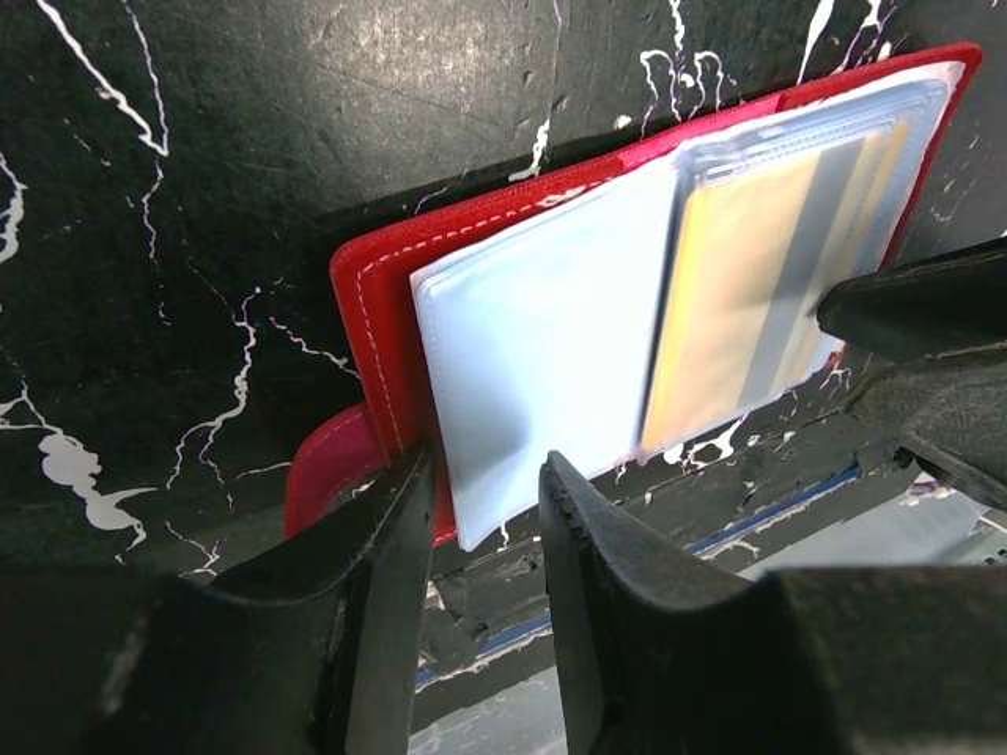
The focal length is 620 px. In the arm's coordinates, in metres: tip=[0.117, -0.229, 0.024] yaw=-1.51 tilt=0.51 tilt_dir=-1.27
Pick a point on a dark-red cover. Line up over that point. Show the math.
Dark-red cover: at (375, 299)
Spot straight below the gripper: (484, 460)
Error right in the image ≈ -0.020 m
Error up in the image ≈ 0.053 m
Image right, in the arm's axes = (cos(yaw), sin(yaw)) = (cos(-1.51), sin(-1.51)) = (0.061, -0.998)
Image up, in the arm's axes = (-sin(yaw), cos(yaw)) = (0.998, 0.061)
Move = error right · image right + error up · image up = -0.020 · (0.061, -0.998) + 0.053 · (0.998, 0.061) = (0.052, 0.023) m
New position = tip + move = (0.117, -0.229) + (0.052, 0.023) = (0.169, -0.206) m
Length of the move = √(0.052² + 0.023²) = 0.057 m
Lined up already (within 0.02 m)? 0.057 ≥ 0.02, so no
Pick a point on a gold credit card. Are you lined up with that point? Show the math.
Gold credit card: at (740, 299)
Spot straight below the gripper: (484, 460)
Error right in the image ≈ 0.072 m
Error up in the image ≈ 0.025 m
Image right, in the arm's axes = (cos(yaw), sin(yaw)) = (cos(-1.51), sin(-1.51)) = (0.061, -0.998)
Image up, in the arm's axes = (-sin(yaw), cos(yaw)) = (0.998, 0.061)
Move = error right · image right + error up · image up = 0.072 · (0.061, -0.998) + 0.025 · (0.998, 0.061) = (0.029, -0.070) m
New position = tip + move = (0.117, -0.229) + (0.029, -0.070) = (0.146, -0.299) m
Length of the move = √(0.029² + (-0.070)²) = 0.076 m
Lined up (within 0.02 m)? 0.076 ≥ 0.02, so no
